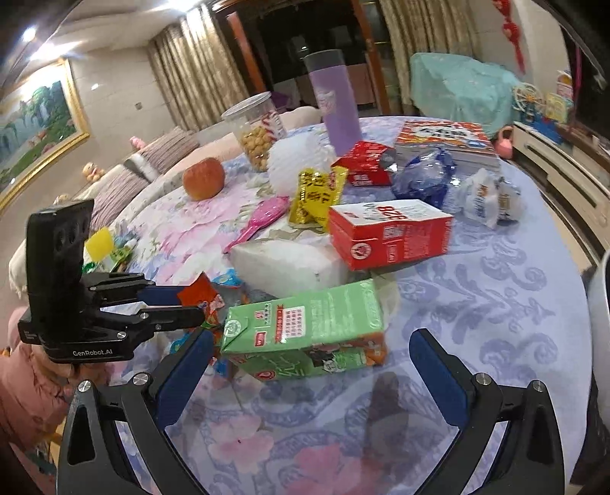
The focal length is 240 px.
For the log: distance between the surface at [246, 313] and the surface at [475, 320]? 143 millimetres
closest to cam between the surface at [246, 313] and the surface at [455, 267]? The surface at [246, 313]
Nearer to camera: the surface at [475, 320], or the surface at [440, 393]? The surface at [440, 393]
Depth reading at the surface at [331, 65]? 270 millimetres
